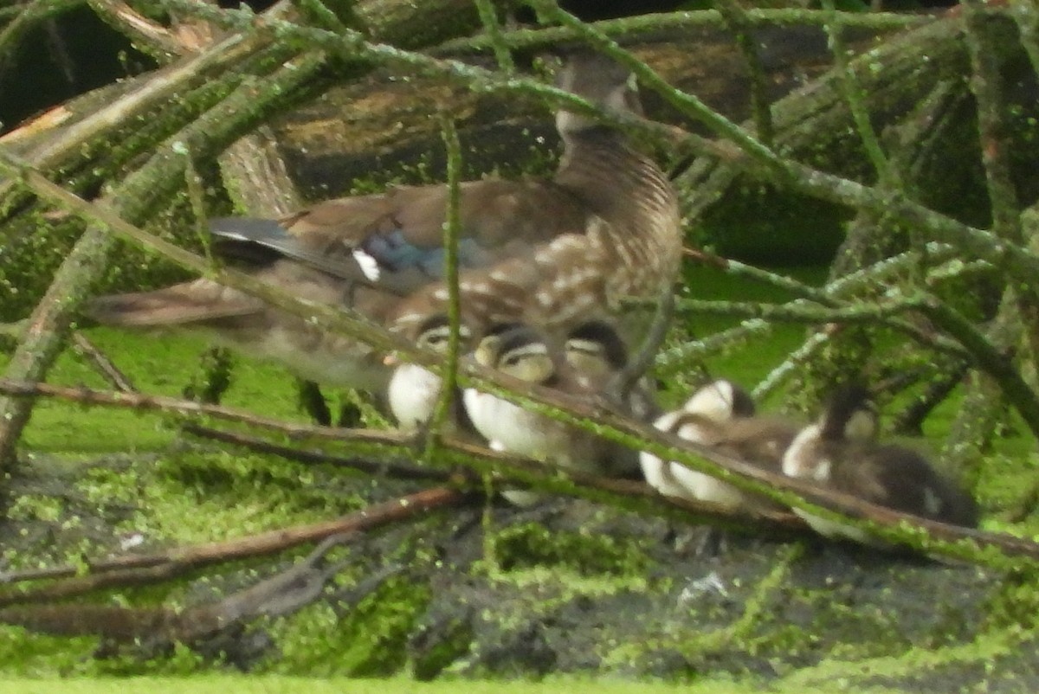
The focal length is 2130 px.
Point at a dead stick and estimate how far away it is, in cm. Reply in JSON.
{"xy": [321, 455], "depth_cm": 130.5}
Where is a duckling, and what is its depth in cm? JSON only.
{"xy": [869, 469], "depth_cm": 120.2}
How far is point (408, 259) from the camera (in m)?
1.595
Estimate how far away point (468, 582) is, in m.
1.222
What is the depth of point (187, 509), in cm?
133.6
